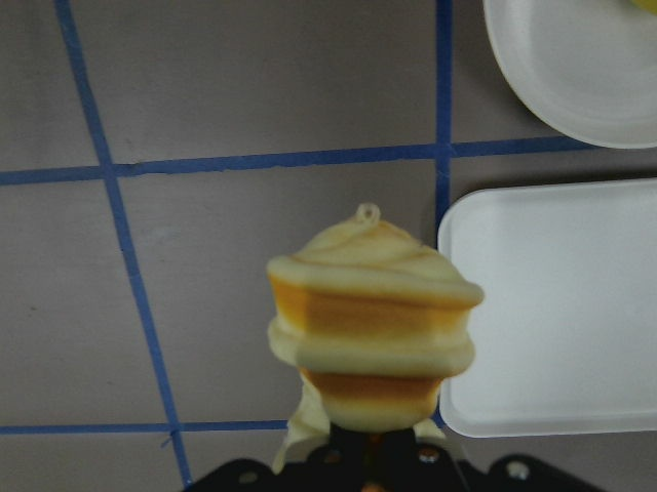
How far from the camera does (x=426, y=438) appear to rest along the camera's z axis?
123 mm

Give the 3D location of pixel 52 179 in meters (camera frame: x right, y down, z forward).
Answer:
(-0.202, -0.048, 0.347)

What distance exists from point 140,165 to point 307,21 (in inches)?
6.01

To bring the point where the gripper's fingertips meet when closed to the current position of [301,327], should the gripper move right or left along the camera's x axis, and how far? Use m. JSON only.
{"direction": "left", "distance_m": 0.019}

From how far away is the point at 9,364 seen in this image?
0.416m

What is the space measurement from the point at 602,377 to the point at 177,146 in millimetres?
381

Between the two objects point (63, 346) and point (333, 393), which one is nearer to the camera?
point (333, 393)

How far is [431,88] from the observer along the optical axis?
0.311 metres

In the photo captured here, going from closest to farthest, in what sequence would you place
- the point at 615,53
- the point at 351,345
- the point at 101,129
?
1. the point at 351,345
2. the point at 615,53
3. the point at 101,129

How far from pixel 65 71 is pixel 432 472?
0.334 metres

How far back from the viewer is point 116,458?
456mm

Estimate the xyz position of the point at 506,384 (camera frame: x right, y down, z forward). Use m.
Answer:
(0.147, 0.116, 0.400)

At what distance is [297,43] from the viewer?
0.997ft

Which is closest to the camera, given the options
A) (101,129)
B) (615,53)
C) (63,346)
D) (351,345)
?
(351,345)

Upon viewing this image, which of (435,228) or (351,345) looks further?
(435,228)

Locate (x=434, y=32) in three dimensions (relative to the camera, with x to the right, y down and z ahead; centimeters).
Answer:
(6.5, -13.4, 29.8)

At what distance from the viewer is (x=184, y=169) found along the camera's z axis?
1.115 ft

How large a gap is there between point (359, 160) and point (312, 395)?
0.751 ft

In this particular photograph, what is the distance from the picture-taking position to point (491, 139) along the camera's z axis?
323 mm

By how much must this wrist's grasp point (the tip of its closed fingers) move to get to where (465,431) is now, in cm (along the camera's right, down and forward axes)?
(10.4, 10.1, 24.8)

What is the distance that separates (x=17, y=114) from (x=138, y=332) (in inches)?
7.32

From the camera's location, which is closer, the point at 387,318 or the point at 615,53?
the point at 387,318

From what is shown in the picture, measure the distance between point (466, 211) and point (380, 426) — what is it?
24.3 cm

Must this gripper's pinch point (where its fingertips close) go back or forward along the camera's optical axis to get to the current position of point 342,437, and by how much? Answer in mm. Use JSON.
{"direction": "back", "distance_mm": 35}

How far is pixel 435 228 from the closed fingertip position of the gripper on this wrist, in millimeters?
212

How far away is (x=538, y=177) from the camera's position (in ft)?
1.089

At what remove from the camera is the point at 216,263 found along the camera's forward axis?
369 mm
